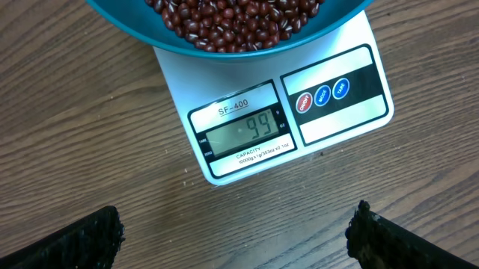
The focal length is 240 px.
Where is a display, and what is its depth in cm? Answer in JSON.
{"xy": [255, 127], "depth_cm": 18.2}
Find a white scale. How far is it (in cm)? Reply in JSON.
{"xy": [270, 108], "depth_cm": 18.0}
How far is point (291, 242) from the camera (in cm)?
20.1
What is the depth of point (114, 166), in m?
0.205
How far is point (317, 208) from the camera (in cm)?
20.0
